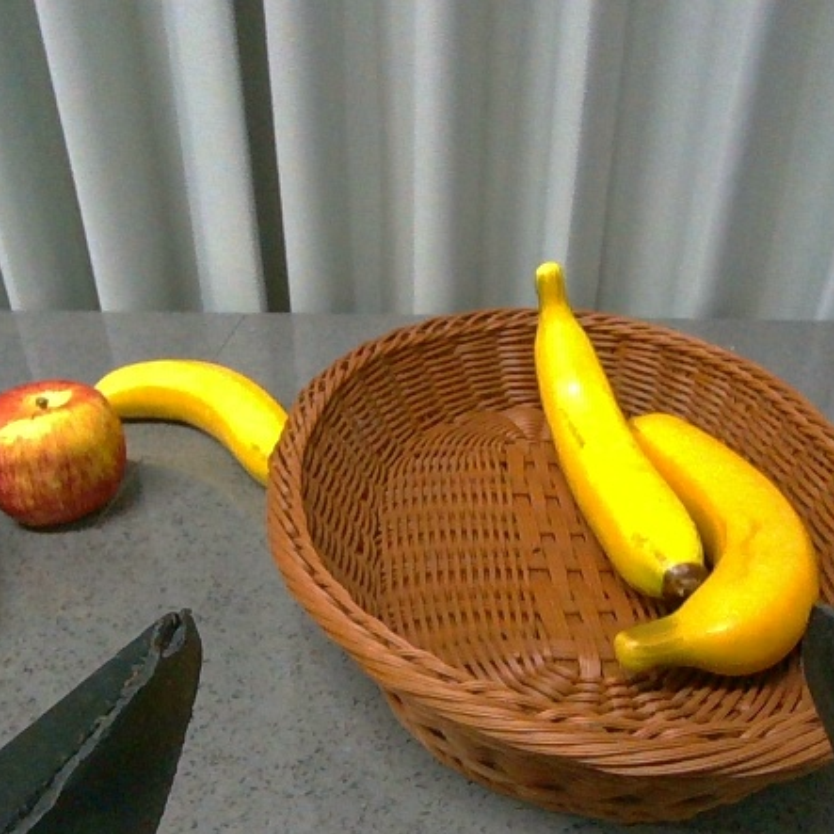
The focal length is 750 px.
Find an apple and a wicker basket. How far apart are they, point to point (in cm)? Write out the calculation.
Apple: at (48, 439), depth ≈ 35.6 cm
Wicker basket: at (428, 533), depth ≈ 35.5 cm
Gap across the image ≈ 18.7 cm
Depth gap = 35.6 − 35.5 = 0.1 cm
Total distance = √(gap across the image² + depth gap²) = √(18.7² + 0.1²) = 18.7 cm
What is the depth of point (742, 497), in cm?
31.5
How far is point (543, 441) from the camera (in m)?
0.431
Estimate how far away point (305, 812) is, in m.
0.247
